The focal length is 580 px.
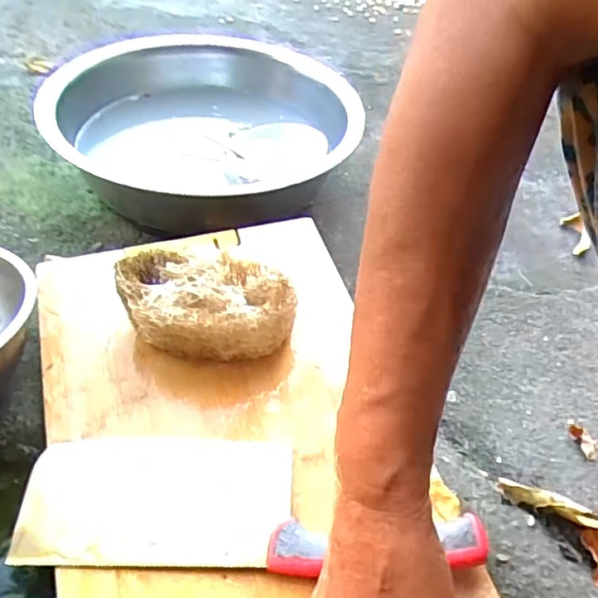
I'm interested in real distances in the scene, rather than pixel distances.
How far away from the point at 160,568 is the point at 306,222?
332 millimetres

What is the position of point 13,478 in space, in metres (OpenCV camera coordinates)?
(-0.211, 0.133, 0.428)

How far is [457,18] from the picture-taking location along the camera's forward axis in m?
0.21

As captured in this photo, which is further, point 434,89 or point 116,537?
point 116,537

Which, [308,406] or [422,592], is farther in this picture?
[308,406]

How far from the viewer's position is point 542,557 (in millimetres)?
411

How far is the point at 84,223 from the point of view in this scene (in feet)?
2.12

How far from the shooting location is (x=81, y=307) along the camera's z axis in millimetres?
485

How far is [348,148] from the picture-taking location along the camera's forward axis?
2.084ft

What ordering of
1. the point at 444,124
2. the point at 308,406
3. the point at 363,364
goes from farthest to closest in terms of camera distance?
the point at 308,406 → the point at 363,364 → the point at 444,124

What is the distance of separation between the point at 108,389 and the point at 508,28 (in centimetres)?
36.4

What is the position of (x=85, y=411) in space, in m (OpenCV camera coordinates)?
(-0.158, 0.083, 0.429)

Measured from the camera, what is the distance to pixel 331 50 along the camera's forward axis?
1.03 metres

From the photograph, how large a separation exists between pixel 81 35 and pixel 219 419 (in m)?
0.85

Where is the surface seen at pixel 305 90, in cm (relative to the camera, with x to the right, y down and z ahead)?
(0.8, -27.5, 76.5)

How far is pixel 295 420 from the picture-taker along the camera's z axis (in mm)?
437

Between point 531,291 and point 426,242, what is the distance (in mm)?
471

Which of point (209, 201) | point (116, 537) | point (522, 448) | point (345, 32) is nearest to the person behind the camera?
point (116, 537)

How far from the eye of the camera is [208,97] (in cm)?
79.6

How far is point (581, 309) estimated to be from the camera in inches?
24.73

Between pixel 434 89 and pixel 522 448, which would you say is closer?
pixel 434 89

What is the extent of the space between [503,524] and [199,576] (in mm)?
221

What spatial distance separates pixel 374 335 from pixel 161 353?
268 millimetres
